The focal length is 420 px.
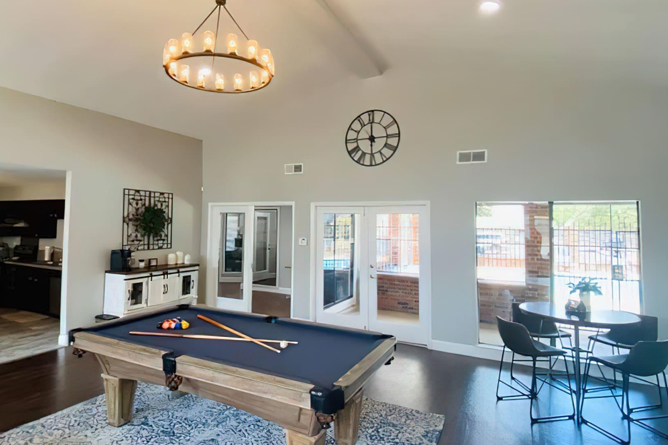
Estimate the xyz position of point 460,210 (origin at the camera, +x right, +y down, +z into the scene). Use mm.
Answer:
(1652, -174, 5679)

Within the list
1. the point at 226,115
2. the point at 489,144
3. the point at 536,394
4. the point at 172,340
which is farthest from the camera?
the point at 226,115

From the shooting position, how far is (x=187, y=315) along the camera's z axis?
4.11 metres

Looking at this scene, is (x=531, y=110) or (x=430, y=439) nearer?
(x=430, y=439)

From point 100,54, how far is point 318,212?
367cm

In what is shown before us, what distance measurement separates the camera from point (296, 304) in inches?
263

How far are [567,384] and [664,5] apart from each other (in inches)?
147

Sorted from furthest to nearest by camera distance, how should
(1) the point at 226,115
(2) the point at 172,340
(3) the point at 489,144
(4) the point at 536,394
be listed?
(1) the point at 226,115 → (3) the point at 489,144 → (4) the point at 536,394 → (2) the point at 172,340

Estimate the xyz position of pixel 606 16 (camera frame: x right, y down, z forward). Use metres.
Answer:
(2.26, -1.73, 3.60)

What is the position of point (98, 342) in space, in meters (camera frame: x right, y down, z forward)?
(-1.79, 0.91, 3.08)

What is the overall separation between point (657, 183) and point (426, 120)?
264 cm

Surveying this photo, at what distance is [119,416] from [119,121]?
428 centimetres

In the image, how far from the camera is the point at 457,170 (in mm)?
5691

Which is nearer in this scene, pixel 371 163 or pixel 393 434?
pixel 393 434

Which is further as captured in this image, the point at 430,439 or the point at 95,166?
the point at 95,166

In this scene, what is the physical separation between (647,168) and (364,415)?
4.04m

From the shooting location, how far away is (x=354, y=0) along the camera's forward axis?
3.82 metres

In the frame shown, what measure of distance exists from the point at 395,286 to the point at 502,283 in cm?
141

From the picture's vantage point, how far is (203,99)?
598 centimetres

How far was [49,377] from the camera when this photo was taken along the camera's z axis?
4354 mm

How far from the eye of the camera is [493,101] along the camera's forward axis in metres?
5.43

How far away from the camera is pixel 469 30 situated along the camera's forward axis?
4.19m

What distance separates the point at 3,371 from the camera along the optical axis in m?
4.41
